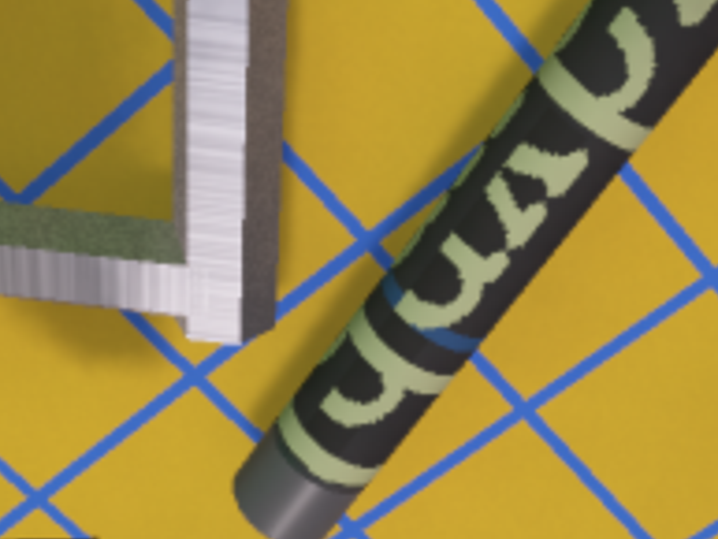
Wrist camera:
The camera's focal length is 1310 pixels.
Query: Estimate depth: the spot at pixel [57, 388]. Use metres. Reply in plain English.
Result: The camera is separated from the spot at pixel [57, 388] by 0.142 m.
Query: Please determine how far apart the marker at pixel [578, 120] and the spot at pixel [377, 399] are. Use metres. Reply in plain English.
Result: The straight-line distance between the marker at pixel [578, 120] and the spot at pixel [377, 399] is 0.033 m.
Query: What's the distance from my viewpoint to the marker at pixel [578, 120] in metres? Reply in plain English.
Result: The distance from the camera to the marker at pixel [578, 120] comes out to 0.110 m.
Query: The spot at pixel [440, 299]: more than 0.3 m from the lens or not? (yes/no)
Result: No
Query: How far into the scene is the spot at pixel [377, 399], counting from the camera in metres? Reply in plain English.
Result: The camera is separated from the spot at pixel [377, 399] by 0.124 m.
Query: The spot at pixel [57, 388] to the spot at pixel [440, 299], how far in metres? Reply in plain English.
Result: The spot at pixel [440, 299] lies at a distance from the spot at pixel [57, 388] of about 0.046 m.
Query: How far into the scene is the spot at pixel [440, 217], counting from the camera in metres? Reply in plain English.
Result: The spot at pixel [440, 217] sits 0.119 m from the camera.
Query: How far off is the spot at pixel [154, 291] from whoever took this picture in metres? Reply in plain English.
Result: Looking through the camera, the spot at pixel [154, 291] is about 0.126 m away.
